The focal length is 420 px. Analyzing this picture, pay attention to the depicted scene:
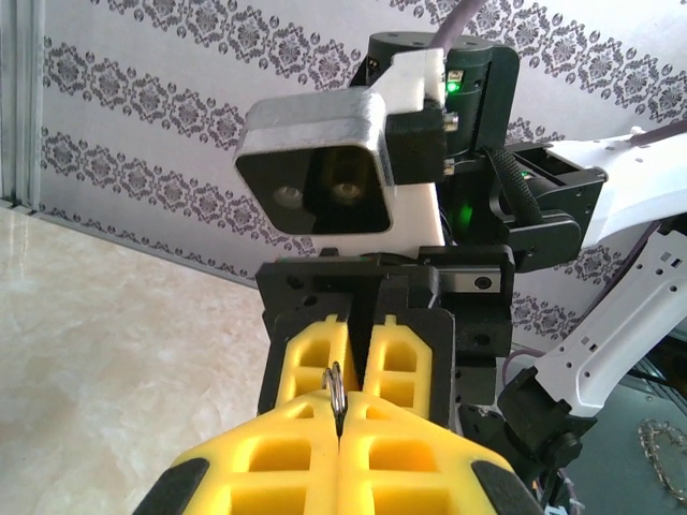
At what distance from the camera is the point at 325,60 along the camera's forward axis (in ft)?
1.951

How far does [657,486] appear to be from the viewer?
598 millimetres

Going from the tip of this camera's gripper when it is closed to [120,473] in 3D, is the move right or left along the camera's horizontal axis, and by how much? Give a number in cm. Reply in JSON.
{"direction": "left", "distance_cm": 18.9}

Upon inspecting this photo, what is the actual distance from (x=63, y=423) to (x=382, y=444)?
1.389 feet

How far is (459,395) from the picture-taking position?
6.94 inches

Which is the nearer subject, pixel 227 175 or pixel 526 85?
pixel 526 85

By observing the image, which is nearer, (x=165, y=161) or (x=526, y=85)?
(x=526, y=85)

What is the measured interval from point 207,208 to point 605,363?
594mm

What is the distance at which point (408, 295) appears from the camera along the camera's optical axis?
14.3cm

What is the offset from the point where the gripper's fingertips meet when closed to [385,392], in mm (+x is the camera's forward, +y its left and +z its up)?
(32, -14, -5)

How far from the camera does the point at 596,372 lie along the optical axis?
1.345 ft

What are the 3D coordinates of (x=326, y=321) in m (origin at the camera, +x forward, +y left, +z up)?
(0.144, 0.003, -0.020)

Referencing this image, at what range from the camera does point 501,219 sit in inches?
8.81

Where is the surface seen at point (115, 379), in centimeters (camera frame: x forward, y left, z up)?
(44.2, 23.3, -12.5)

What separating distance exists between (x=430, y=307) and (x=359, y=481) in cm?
8.7

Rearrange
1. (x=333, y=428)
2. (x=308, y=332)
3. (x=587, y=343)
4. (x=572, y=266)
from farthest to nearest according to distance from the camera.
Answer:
(x=572, y=266), (x=587, y=343), (x=308, y=332), (x=333, y=428)

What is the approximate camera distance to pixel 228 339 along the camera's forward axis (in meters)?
0.552

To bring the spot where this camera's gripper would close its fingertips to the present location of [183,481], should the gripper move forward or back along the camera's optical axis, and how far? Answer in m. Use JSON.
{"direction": "back", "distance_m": 0.035}

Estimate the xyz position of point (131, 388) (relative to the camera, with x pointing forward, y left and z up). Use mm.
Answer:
(440, 215, -134)

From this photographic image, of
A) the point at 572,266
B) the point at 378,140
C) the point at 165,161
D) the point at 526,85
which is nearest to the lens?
the point at 378,140

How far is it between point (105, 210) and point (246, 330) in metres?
0.353

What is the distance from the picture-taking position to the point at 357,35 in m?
0.579

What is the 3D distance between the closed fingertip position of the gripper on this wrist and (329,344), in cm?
4.5

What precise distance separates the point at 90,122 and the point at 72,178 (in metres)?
0.105

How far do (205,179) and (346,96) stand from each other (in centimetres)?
61.2

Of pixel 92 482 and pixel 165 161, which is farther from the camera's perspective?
pixel 165 161

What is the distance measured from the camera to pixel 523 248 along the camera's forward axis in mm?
226
